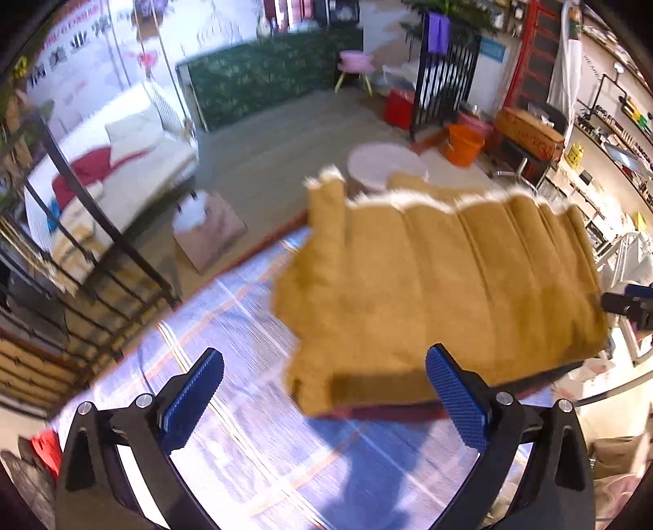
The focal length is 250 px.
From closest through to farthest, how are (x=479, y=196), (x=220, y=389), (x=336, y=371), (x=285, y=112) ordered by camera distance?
(x=336, y=371) < (x=479, y=196) < (x=220, y=389) < (x=285, y=112)

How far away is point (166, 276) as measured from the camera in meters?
1.020

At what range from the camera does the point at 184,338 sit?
38.7 cm

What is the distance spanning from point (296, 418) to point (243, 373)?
0.110 meters

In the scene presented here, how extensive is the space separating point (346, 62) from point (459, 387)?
2.611 meters

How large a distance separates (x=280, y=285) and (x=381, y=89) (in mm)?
2513

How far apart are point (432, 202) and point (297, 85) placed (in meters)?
2.270

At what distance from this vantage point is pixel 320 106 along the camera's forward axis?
180.3 centimetres

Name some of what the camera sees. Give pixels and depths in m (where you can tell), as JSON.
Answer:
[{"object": "blue patterned cloth", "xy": [229, 367]}, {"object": "folded tan coat", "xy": [441, 294], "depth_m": 0.212}]

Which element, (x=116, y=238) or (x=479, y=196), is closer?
(x=479, y=196)

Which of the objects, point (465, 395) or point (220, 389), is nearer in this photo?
point (465, 395)

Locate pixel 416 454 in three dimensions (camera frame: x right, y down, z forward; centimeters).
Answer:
(13.3, 26.3, 28.2)

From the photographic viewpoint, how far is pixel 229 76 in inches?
54.03

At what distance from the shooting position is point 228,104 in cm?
156.8

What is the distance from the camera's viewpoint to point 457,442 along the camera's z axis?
28.0 centimetres

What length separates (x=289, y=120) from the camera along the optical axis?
1.684 metres

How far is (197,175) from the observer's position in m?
1.389

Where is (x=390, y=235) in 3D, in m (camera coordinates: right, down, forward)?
(0.068, -0.042, 0.255)
